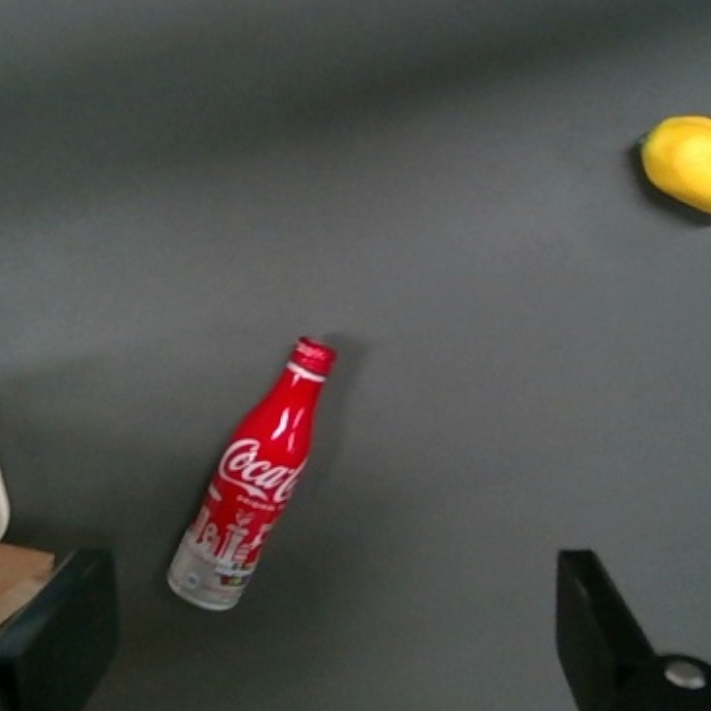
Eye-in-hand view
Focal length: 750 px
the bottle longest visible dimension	0.191 metres
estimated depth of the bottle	0.485 metres
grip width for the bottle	0.051 metres
